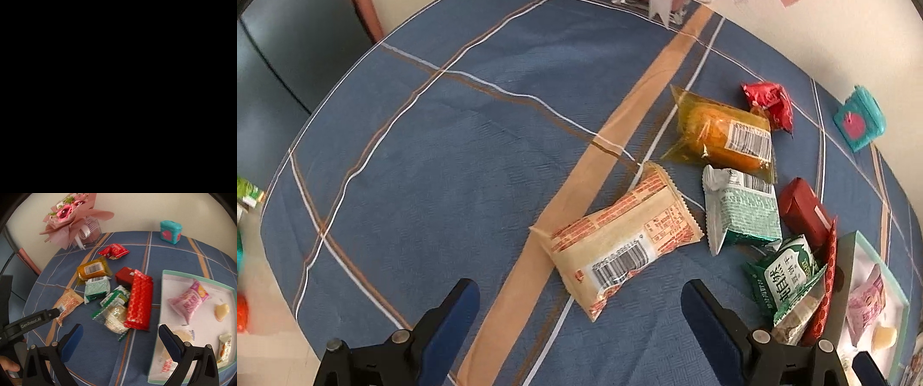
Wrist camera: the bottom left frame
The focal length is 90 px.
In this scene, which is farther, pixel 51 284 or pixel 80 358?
pixel 51 284

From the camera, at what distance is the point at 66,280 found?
0.29m

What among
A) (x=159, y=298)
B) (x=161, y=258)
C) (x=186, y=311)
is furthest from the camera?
(x=161, y=258)

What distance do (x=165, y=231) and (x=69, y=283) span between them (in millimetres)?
405

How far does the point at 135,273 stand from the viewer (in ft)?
0.61

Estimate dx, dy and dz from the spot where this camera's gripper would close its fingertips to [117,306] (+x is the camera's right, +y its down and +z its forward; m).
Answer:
(-0.006, -0.020, 0.028)

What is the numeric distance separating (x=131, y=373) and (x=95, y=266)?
10.30 inches

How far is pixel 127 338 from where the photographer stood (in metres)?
0.17

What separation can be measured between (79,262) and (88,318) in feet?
0.79

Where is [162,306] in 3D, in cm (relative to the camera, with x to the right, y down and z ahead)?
(9.1, 1.9, 17.8)

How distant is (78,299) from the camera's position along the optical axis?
0.22 meters

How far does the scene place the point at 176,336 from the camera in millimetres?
73

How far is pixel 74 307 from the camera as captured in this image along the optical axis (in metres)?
0.22

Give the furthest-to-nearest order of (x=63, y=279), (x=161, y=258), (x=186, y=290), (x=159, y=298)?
(x=63, y=279) > (x=161, y=258) > (x=159, y=298) > (x=186, y=290)

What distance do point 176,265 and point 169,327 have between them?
18.0 centimetres

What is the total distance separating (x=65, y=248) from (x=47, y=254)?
0.67 meters

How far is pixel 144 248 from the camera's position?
277 mm

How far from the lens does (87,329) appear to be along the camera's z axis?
0.19m

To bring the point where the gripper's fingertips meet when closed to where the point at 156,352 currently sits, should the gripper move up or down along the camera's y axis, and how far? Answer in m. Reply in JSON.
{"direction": "down", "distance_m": 0.049}

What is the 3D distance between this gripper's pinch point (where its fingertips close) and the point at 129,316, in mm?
22

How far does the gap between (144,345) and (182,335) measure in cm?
7.4

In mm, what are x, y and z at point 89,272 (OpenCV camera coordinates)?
(-82, -69, 229)

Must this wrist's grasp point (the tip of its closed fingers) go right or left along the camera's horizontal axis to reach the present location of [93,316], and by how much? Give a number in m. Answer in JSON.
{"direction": "left", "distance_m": 0.049}

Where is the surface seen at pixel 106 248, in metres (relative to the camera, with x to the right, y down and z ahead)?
(-0.044, -0.156, 0.261)

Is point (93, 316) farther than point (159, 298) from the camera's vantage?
No

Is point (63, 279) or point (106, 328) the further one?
point (63, 279)

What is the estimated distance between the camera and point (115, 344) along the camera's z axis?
165mm
